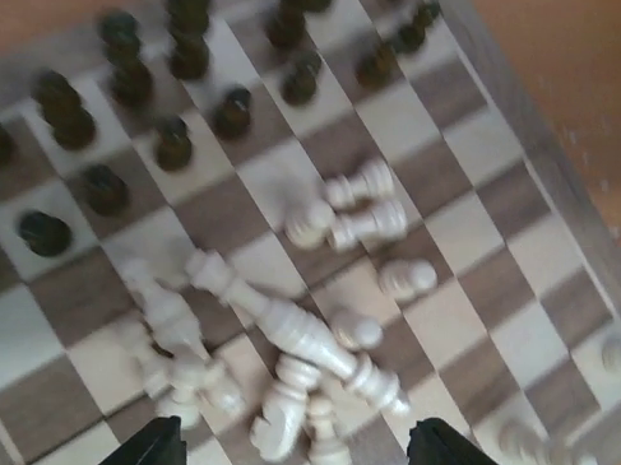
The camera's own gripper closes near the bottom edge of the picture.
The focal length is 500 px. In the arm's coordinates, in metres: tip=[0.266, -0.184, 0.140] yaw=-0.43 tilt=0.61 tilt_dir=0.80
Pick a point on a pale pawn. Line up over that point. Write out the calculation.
Pale pawn: pixel (370, 184)
Going straight down, the gripper lands at: (241, 397)
Error right in the image ≈ 0.052 m
Error up in the image ≈ 0.084 m
Image right, in the arm's axes = (cos(yaw), sin(yaw)) = (cos(-0.43), sin(-0.43)) = (0.909, -0.417)
Image up, in the arm's axes = (-sin(yaw), cos(yaw)) = (0.417, 0.909)
Move = error right × image right + error up × image up = 0.052 × (0.909, -0.417) + 0.084 × (0.417, 0.909) = (0.082, 0.055) m
Target = tip + move = (0.266, -0.184) + (0.082, 0.055) = (0.348, -0.129) m
Length of the move = √(0.082² + 0.055²) = 0.099 m
Lined up to begin with (within 0.02 m)? 0.099 ≥ 0.02, so no
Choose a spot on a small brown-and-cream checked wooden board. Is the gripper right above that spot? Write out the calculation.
Small brown-and-cream checked wooden board: pixel (17, 368)
Going straight down, the gripper lands at: (241, 397)
Error right in the image ≈ -0.081 m
Error up in the image ≈ 0.010 m
Image right, in the arm's axes = (cos(yaw), sin(yaw)) = (cos(-0.43), sin(-0.43)) = (0.909, -0.417)
Image up, in the arm's axes = (-sin(yaw), cos(yaw)) = (0.417, 0.909)
Move = error right × image right + error up × image up = -0.081 × (0.909, -0.417) + 0.010 × (0.417, 0.909) = (-0.069, 0.043) m
Target = tip + move = (0.266, -0.184) + (-0.069, 0.043) = (0.197, -0.141) m
Length of the move = √((-0.069)² + 0.043²) = 0.081 m
Lined up (within 0.02 m)? 0.081 ≥ 0.02, so no
